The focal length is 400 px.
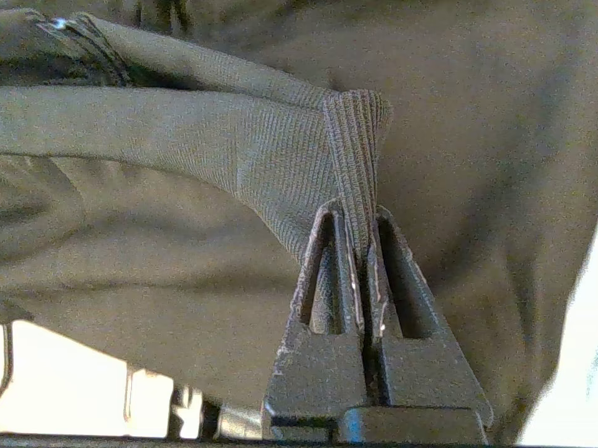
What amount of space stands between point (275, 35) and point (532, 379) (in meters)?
0.27

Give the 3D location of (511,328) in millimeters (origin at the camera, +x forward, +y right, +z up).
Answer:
(226, 123, -61)

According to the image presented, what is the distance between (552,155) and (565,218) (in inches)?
1.39

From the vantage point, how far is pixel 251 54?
0.27 meters

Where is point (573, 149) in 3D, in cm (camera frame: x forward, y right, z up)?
(21.2, 15.0, 4.1)

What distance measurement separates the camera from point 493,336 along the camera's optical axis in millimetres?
228

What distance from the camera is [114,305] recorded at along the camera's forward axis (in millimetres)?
290

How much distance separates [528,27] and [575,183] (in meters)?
0.09

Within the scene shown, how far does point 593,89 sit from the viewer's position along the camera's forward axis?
0.21 metres

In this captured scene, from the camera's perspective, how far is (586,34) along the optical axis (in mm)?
205

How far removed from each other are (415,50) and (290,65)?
0.08 m

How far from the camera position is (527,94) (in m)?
0.22

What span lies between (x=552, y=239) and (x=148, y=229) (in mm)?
246

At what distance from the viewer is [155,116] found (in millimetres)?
224

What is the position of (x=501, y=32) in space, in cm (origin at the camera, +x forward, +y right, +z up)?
(21.6, 11.2, 10.6)

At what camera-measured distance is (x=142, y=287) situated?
0.924 ft

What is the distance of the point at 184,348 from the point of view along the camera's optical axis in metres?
0.27

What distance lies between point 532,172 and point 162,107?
20.9 centimetres
